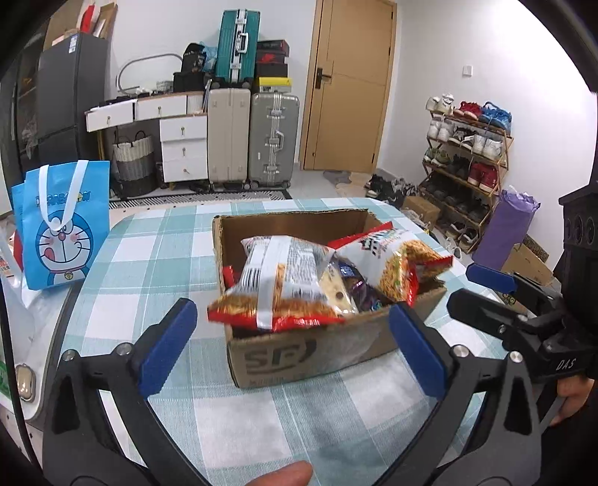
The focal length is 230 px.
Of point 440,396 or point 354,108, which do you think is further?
point 354,108

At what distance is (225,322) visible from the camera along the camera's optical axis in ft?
0.455

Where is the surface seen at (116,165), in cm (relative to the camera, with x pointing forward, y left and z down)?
(148.2, 152.1, -58.7)

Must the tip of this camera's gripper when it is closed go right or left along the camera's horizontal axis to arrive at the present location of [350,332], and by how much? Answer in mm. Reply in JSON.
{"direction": "right", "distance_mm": 44}

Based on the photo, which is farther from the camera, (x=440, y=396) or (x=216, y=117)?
(x=216, y=117)

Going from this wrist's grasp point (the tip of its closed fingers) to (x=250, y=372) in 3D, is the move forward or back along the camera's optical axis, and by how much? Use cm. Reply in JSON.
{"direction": "forward", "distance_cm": 2.7}

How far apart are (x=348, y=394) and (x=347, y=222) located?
21.6 cm

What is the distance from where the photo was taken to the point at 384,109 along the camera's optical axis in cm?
231.3

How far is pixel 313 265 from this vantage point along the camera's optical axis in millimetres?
152

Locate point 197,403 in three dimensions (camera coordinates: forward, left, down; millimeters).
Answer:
(164, 93, 166)

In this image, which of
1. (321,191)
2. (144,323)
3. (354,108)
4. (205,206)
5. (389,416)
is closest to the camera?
(389,416)

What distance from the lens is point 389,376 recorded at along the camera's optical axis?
20.7 cm

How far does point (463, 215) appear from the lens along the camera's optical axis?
52.11 inches

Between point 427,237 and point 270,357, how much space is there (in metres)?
0.487

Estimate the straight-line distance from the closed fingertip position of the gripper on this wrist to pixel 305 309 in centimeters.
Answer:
1.6

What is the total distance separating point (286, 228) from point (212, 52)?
180.7cm

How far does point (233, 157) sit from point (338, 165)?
1.341 m

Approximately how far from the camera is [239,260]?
0.278 m

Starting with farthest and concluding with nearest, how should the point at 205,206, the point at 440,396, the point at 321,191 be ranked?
the point at 321,191 → the point at 205,206 → the point at 440,396

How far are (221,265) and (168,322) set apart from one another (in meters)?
0.100

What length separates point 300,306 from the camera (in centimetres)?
13.8

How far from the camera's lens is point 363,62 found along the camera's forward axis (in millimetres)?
1930

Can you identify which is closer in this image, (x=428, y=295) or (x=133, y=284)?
(x=428, y=295)

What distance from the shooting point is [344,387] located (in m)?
0.198

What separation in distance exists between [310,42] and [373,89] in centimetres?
91.0

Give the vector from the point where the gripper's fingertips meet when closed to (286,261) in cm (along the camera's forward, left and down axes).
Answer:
(2.0, 0.4, -1.6)

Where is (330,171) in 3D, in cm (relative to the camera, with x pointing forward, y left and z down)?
(250.2, -42.9, -69.2)
